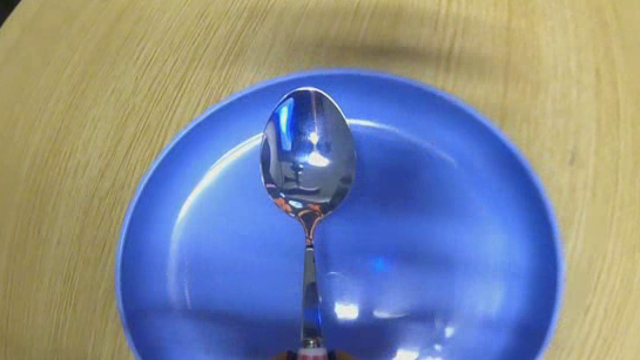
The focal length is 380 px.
Of the spot at pixel [397, 332] and the spot at pixel [230, 25], the one with the larger depth is the spot at pixel [230, 25].
The spot at pixel [147, 305] appears at a camera distance of 6.7 inches.
The spot at pixel [498, 13] sits 8.4 inches from the camera.
The spot at pixel [633, 153] sits 7.1 inches from the camera.
Relative to the camera, the spot at pixel [169, 273] sits at a depth of 7.1 inches.
The camera is separated from the spot at pixel [329, 122] by 6.9 inches.
